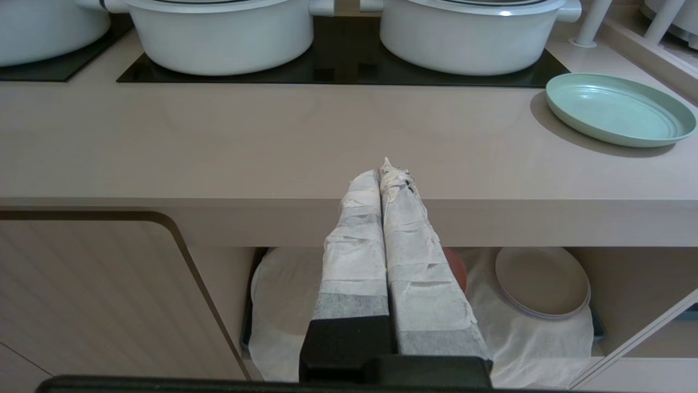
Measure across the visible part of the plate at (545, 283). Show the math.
Physical size ≈ 19.5 cm
Endpoints: (499, 283), (588, 283)
Size in pixels = 588 − 499 = 89 px
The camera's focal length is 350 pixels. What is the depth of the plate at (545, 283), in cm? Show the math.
Distance = focal length × physical size ÷ size in pixels = 350 × 19.5 ÷ 89 = 76.7 cm
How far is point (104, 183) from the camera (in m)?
0.404
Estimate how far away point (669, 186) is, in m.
0.424
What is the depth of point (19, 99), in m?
0.531
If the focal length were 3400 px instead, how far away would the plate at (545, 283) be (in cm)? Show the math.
Distance = focal length × physical size ÷ size in pixels = 3400 × 19.5 ÷ 89 = 744.9 cm
